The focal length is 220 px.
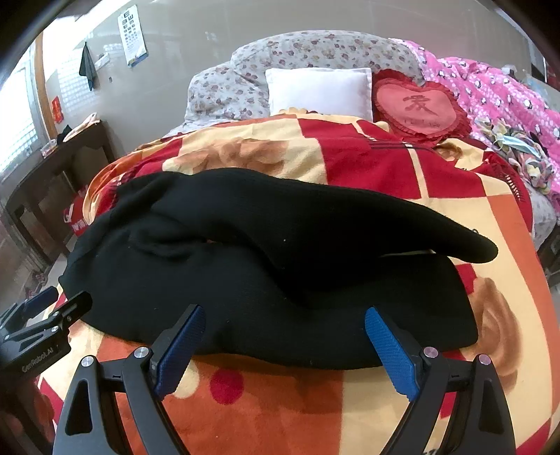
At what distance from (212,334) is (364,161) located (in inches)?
10.14

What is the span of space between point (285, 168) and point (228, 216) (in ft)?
0.465

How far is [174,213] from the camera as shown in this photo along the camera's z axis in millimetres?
232

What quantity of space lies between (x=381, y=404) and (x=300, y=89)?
2.730 feet

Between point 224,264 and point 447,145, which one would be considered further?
point 447,145

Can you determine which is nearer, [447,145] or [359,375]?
[359,375]

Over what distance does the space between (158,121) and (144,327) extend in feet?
4.884

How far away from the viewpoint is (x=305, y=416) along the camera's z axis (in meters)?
0.119

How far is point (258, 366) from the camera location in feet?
0.490

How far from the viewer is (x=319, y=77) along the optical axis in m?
0.597

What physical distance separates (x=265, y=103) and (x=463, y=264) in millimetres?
832

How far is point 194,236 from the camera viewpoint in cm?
23.5

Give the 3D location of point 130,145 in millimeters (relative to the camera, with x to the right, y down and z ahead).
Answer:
(-1174, -788, 1235)

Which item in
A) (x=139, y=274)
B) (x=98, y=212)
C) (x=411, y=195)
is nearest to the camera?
(x=139, y=274)

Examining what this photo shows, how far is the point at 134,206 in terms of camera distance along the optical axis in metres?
0.292

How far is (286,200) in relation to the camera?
0.127m

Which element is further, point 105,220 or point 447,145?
point 447,145

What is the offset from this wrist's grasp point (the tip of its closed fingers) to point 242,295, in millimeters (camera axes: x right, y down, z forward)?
(-28, -3, 16)

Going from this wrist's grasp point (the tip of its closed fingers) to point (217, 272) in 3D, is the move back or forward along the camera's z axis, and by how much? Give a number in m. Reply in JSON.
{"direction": "forward", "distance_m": 0.050}

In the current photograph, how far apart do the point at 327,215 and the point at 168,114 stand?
147.5cm

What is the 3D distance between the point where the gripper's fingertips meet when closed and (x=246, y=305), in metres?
0.026

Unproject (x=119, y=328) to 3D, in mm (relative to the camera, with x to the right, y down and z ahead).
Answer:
(-172, 86, 168)

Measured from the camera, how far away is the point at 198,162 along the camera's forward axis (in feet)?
0.963

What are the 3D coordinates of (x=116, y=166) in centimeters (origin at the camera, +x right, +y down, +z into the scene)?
(-50.3, -24.4, 47.7)

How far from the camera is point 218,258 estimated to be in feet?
0.634

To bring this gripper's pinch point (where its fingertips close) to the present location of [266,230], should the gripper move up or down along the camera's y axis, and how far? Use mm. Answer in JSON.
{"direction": "up", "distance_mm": 47}

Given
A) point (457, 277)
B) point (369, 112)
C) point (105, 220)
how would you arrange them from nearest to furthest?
point (457, 277), point (105, 220), point (369, 112)
